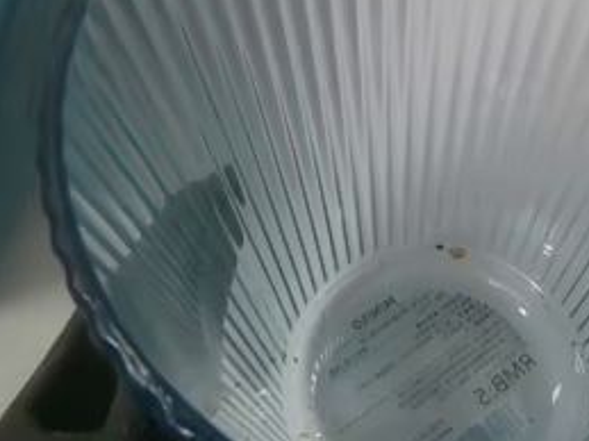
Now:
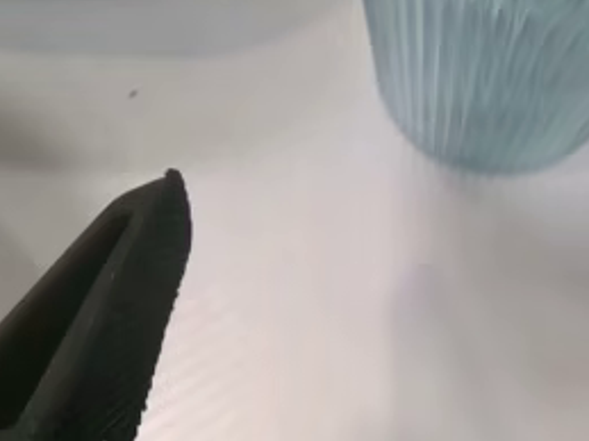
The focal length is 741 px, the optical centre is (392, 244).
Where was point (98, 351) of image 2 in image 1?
on the gripper
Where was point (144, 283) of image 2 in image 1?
on the gripper
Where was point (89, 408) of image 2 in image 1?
on the gripper
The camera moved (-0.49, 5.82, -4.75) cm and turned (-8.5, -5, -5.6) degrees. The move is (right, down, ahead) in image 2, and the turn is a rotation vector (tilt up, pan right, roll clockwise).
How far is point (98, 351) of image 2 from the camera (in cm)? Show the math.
Same point in image 1: it moves with the camera, so can't triangulate
Estimated depth ≈ 8.8 cm
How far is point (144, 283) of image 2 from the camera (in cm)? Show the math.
Same point in image 1: it moves with the camera, so can't triangulate
Estimated depth ≈ 10.3 cm
